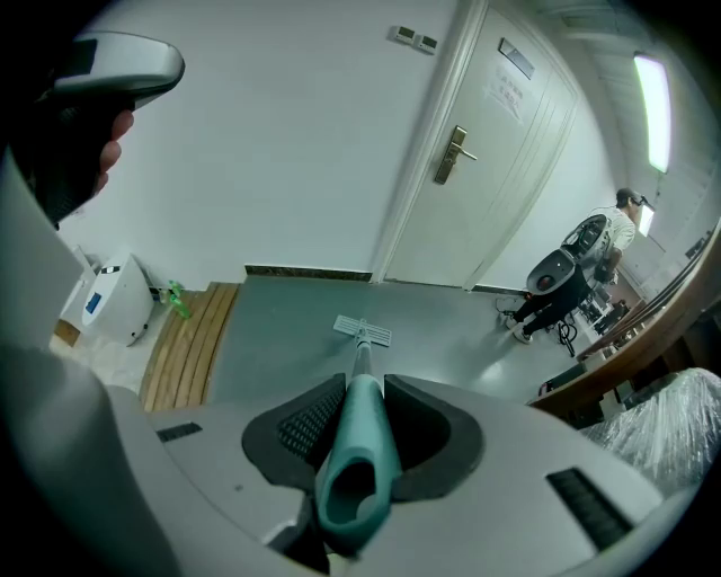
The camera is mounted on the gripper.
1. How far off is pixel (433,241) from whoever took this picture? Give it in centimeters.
127.1 centimeters
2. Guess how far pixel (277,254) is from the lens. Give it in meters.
1.142 meters
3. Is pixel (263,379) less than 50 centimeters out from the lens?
no
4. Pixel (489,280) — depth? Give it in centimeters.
173.0 centimeters
